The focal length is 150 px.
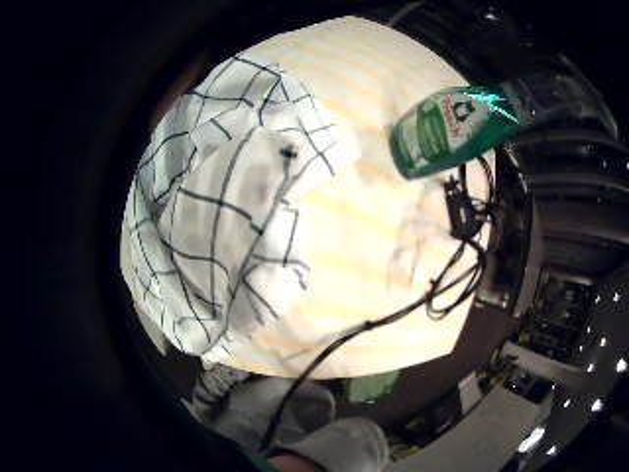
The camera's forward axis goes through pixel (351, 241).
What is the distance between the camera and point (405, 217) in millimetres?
212

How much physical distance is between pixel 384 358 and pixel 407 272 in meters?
0.18

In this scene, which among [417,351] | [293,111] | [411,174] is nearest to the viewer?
[293,111]

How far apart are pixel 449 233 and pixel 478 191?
16.3 centimetres

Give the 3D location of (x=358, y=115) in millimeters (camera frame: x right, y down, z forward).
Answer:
(10, -182, 171)

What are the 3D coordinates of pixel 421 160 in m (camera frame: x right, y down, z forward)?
(0.086, -0.099, 0.157)

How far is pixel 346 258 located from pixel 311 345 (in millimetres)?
143

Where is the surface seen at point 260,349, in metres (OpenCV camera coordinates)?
(-0.132, 0.156, 0.160)

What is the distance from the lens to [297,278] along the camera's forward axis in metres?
0.17

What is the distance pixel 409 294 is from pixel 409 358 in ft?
0.59

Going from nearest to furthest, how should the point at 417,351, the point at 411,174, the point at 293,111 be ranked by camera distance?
the point at 293,111, the point at 411,174, the point at 417,351

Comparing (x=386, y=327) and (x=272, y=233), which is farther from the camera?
(x=386, y=327)

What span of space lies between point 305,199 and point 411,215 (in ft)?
0.50

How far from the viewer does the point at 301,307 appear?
0.587 ft

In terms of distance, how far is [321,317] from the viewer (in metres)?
0.19

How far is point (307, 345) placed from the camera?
0.609 ft

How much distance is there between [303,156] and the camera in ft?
0.50

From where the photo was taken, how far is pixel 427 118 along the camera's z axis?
0.11 metres

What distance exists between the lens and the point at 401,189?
0.673 ft

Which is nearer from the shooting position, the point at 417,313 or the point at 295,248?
the point at 295,248

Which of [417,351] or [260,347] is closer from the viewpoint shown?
[260,347]

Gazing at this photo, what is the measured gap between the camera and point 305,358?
0.19m

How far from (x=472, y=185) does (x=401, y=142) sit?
23.2 centimetres
